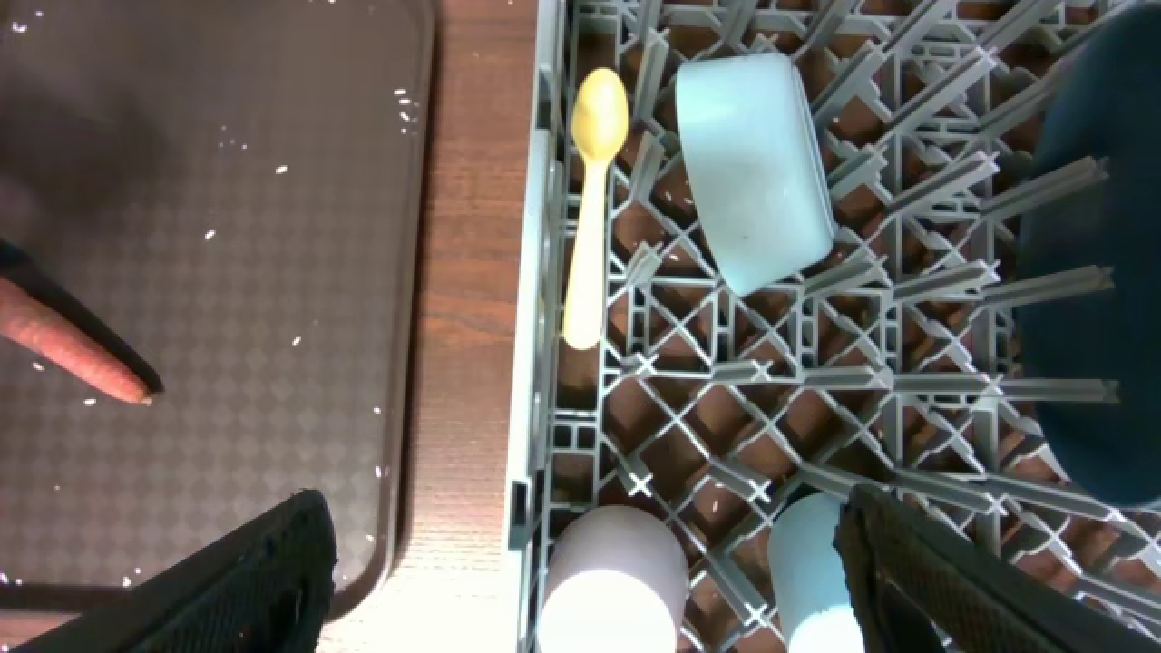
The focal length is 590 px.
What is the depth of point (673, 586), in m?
0.269
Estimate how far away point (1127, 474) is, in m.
0.244
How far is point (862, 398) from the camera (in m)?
0.346
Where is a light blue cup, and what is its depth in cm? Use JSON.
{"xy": [744, 111], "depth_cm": 24.9}
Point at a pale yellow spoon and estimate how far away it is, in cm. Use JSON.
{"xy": [603, 100], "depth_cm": 33.4}
